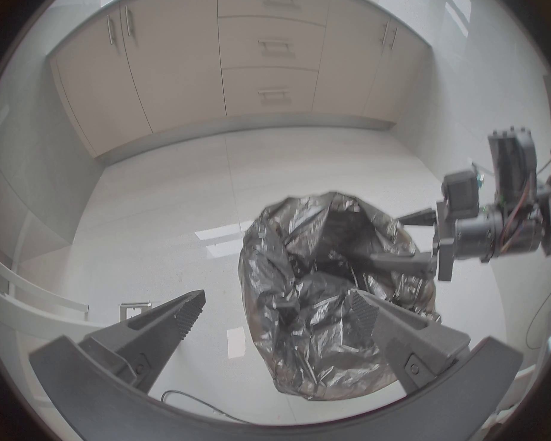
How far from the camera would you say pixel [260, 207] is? 49.8 cm.
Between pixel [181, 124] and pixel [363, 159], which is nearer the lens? Pixel [181, 124].
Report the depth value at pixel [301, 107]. 69.3 cm.
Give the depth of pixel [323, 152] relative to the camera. 70.0 cm.
